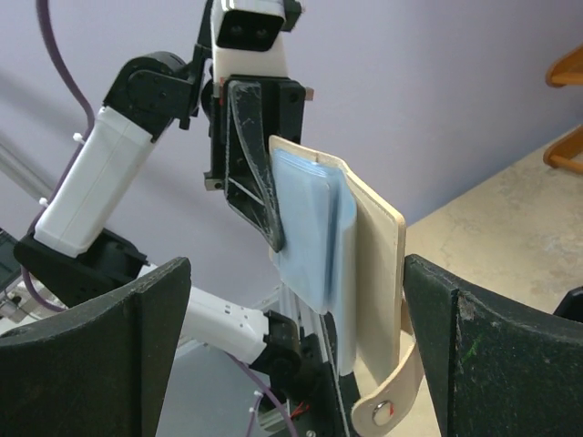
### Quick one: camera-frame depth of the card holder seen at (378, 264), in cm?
about 15.5 centimeters

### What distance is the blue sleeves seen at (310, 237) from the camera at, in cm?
about 20.9 centimeters

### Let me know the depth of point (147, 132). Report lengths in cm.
about 33.9 centimeters

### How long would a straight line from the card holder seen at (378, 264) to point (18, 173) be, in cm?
about 73.5 centimeters

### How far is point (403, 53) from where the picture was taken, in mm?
about 627 millimeters

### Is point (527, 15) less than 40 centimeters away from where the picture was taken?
no

